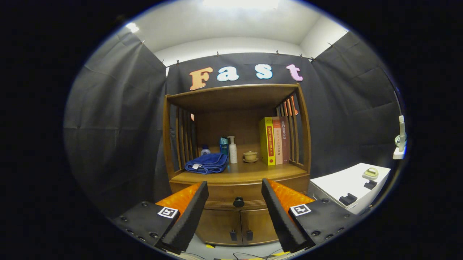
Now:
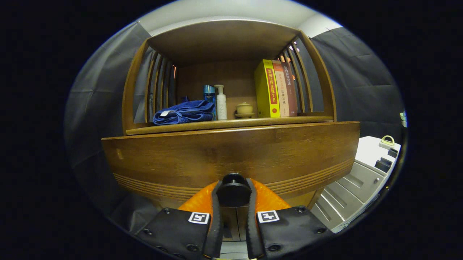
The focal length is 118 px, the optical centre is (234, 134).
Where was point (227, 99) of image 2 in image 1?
[237, 147]
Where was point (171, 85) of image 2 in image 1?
[192, 134]
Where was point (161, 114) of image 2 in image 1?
[192, 166]
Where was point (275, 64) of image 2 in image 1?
[274, 121]
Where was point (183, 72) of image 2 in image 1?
[199, 119]
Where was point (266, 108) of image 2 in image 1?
[266, 157]
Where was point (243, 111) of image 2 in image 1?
[249, 158]
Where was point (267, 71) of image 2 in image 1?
[267, 129]
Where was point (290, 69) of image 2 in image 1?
[286, 121]
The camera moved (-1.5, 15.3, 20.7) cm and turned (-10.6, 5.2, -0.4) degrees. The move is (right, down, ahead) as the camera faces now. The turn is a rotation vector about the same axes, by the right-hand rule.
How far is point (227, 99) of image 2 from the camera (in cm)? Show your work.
Same point in image 1: (237, 147)
Lens distortion: too large to triangulate
Estimated depth ≈ 60.5 cm
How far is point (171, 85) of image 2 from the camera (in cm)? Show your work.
Same point in image 1: (192, 134)
Lens distortion: too large to triangulate
Estimated depth ≈ 50.6 cm
